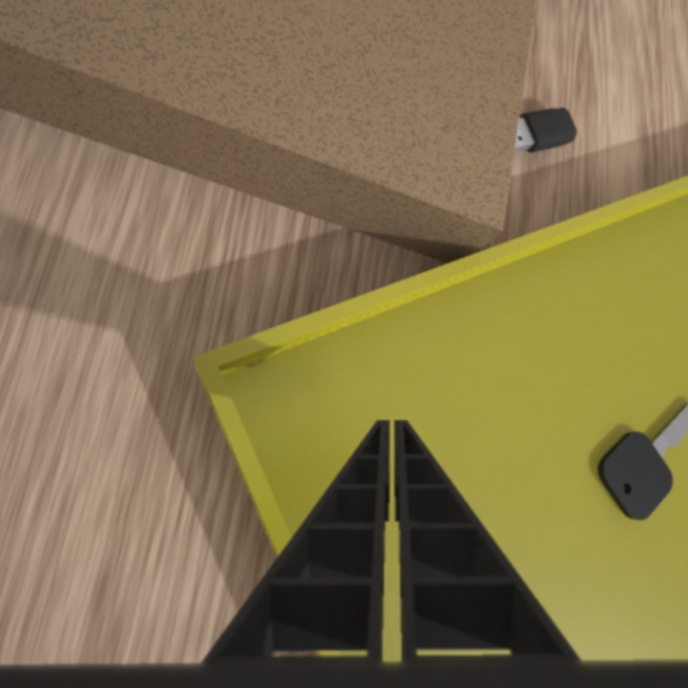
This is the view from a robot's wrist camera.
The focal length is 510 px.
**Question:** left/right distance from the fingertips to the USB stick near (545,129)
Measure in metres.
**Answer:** 0.063m right

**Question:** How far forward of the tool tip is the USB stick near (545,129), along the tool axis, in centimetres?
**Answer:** 9.7cm

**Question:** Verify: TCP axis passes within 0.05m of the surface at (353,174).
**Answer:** No

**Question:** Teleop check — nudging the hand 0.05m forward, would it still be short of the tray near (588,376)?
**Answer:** Yes

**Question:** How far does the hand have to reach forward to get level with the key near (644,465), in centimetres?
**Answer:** 5.0cm

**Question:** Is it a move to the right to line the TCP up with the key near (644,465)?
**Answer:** Yes

